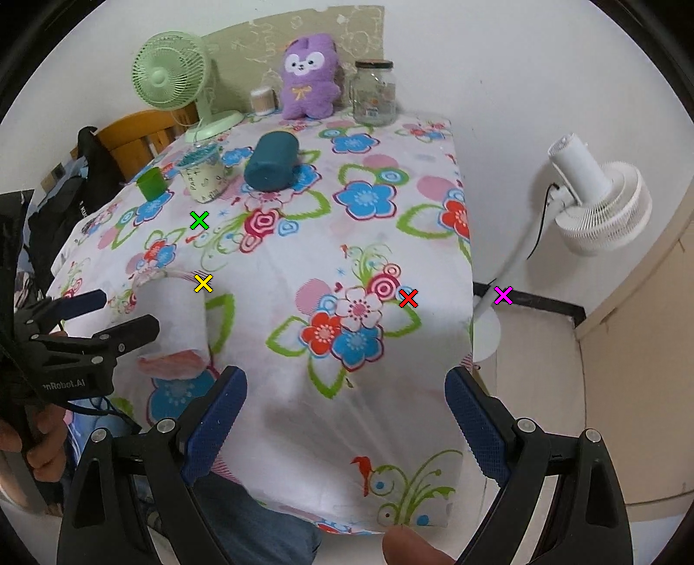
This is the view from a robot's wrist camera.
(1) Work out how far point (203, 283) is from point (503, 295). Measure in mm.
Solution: Approximately 1143 millimetres.
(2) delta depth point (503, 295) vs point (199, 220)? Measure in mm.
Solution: Around 708 millimetres deeper.
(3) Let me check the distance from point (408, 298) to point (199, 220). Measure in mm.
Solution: About 294 millimetres.
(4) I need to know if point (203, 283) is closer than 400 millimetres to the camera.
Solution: Yep.
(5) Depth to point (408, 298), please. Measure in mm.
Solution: I'd estimate 238 millimetres.
